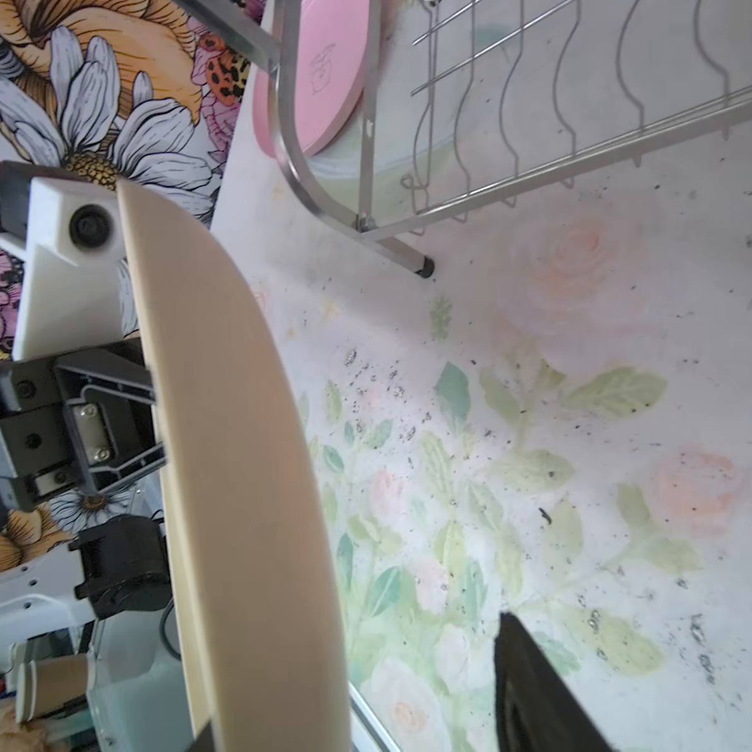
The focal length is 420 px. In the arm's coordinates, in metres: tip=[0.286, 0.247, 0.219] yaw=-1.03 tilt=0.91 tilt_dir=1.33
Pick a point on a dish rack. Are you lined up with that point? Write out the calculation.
Dish rack: at (585, 87)
Where the gripper would land if lowered vertically: (391, 639)
Error right in the image ≈ -0.007 m (measured in the arm's xy plane; from this camera angle, the point appears right of the landing spot)
Error up in the image ≈ 0.264 m
Image right, in the arm's axes = (cos(yaw), sin(yaw)) = (cos(-1.03), sin(-1.03)) = (0.515, -0.857)
Image up, in the arm's axes = (-sin(yaw), cos(yaw)) = (0.857, 0.515)
Move = error right · image right + error up · image up = -0.007 · (0.515, -0.857) + 0.264 · (0.857, 0.515) = (0.223, 0.142) m
New position = tip + move = (0.286, 0.247) + (0.223, 0.142) = (0.509, 0.389) m
Length of the move = √(0.223² + 0.142²) = 0.264 m
Lined up (within 0.02 m)? 0.264 ≥ 0.02, so no
